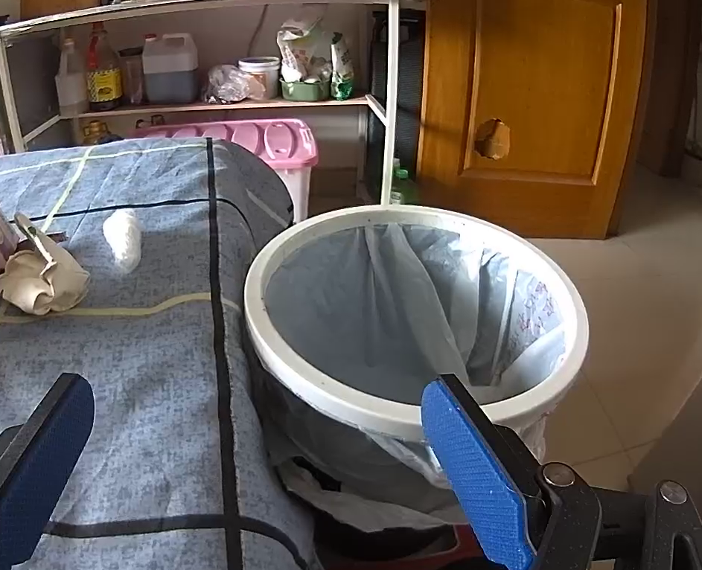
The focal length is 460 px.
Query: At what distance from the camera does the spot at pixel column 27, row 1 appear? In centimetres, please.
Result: About 99.1 cm.
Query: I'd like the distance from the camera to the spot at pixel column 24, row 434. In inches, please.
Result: About 2.8 in.
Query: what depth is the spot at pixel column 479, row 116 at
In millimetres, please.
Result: About 1223 mm.
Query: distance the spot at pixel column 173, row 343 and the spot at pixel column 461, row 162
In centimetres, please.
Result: About 120.7 cm.
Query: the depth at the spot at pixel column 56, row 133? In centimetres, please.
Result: About 118.2 cm.
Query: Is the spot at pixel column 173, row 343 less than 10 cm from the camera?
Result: No.
